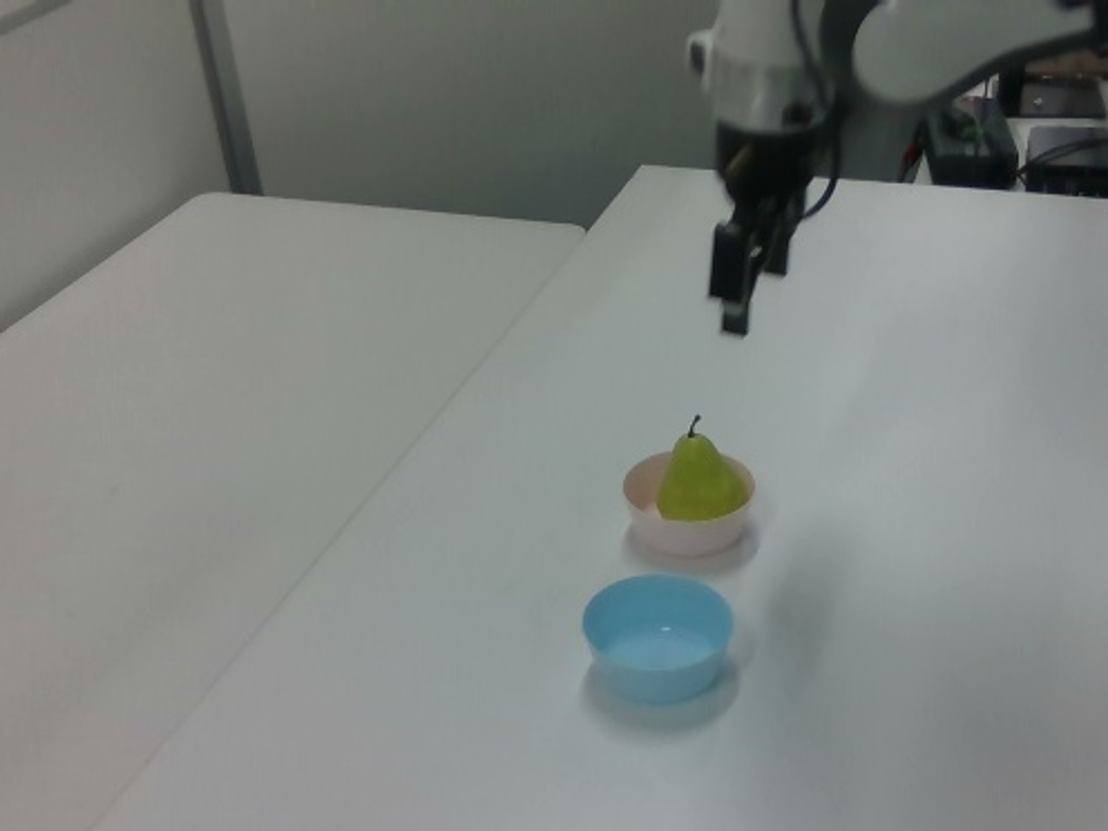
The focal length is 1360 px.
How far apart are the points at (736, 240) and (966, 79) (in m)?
0.212
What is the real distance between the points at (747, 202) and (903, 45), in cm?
21.1
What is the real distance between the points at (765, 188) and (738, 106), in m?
0.066
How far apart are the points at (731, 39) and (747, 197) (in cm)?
11.6
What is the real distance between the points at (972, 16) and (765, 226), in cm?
25.2
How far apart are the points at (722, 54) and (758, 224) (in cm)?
12.5
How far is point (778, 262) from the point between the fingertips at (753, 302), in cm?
4.6
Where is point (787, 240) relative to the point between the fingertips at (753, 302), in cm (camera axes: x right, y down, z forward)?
2.7, -5.0, 0.1
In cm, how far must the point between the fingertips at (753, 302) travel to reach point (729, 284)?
7.8
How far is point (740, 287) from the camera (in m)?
0.991
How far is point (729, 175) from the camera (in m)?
0.982
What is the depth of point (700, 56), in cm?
98.8
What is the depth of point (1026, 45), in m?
0.789
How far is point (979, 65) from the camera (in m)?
0.797
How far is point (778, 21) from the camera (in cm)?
88.6
